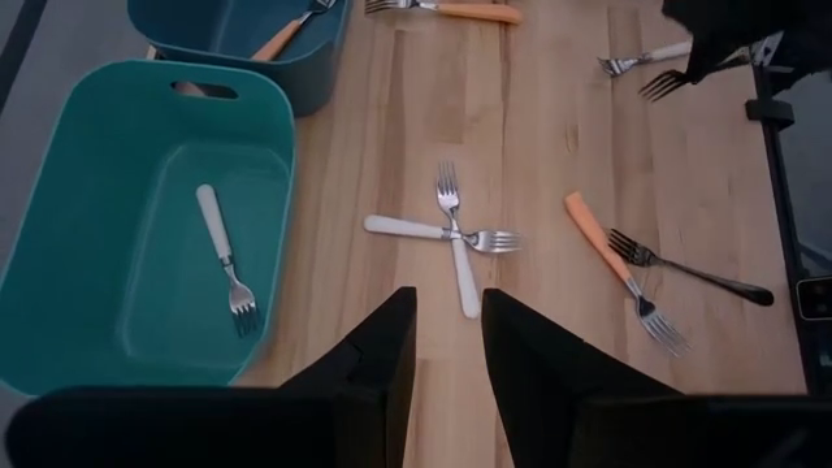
1. If the white handle at [206, 196] slid steadily leftward across the picture while the dark fork at [633, 252] stayed put, would their side-to-side gap shrink at first?
no
2. Is it untrue that the white handle at [206, 196] is not left of the orange handle at [576, 207]?
yes
3. Would the dark fork at [633, 252] be on the right or left hand side of a person facing the camera head-on?
left
